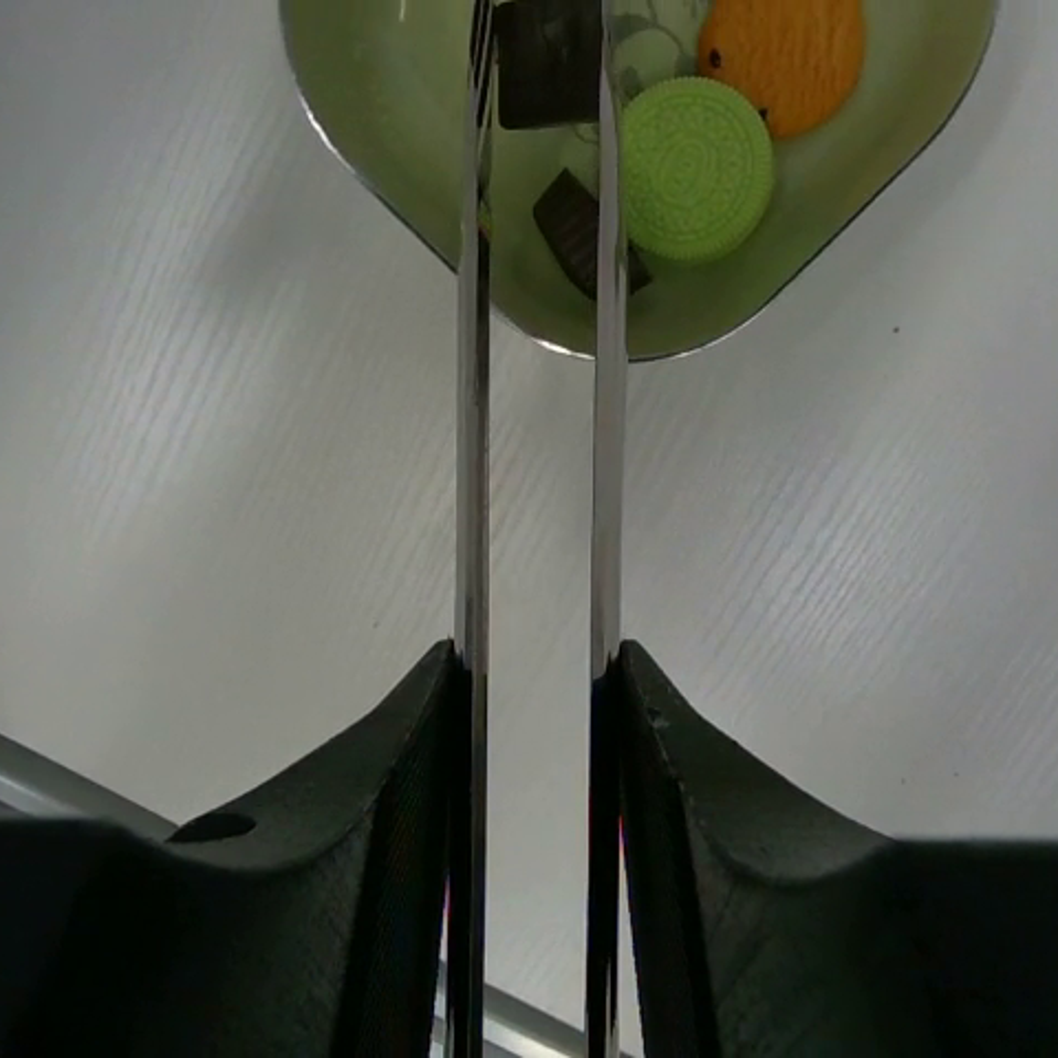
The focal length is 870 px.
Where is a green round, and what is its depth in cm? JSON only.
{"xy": [697, 148], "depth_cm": 21.4}
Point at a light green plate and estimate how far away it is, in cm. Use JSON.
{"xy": [378, 65], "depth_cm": 21.7}
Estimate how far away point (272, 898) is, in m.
0.044
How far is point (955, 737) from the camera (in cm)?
26.3
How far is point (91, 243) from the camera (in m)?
0.246
